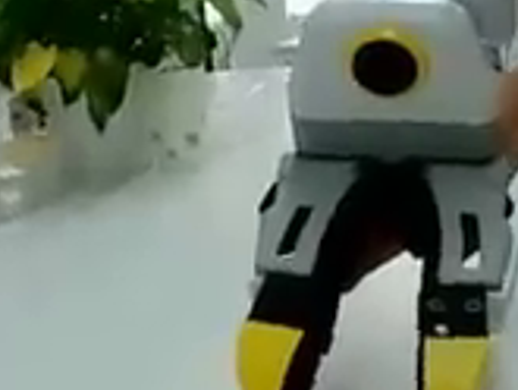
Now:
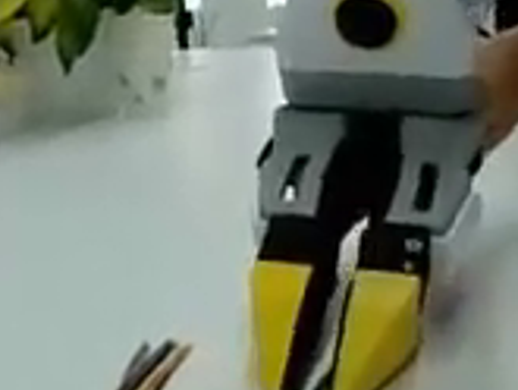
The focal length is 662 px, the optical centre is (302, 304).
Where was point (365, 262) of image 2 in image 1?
moved
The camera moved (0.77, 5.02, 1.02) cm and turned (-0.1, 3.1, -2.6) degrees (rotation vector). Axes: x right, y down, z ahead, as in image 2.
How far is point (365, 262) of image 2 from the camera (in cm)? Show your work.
Same point in image 1: it moved, so can't triangulate
Depth ≈ 21.1 cm
